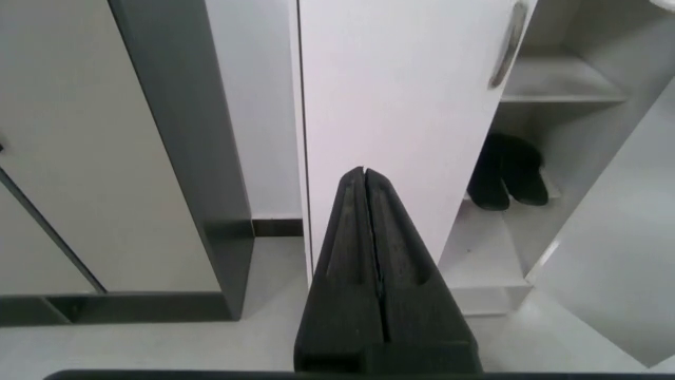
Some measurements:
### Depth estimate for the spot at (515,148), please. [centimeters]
65.7 centimeters

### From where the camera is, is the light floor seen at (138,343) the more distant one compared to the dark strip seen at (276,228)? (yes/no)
No

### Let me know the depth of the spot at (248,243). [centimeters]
85.7 centimeters

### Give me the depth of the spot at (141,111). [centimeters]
40.1 centimeters

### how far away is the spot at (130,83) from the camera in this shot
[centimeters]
38.0 centimeters

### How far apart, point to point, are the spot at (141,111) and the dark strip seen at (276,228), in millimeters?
560 millimeters

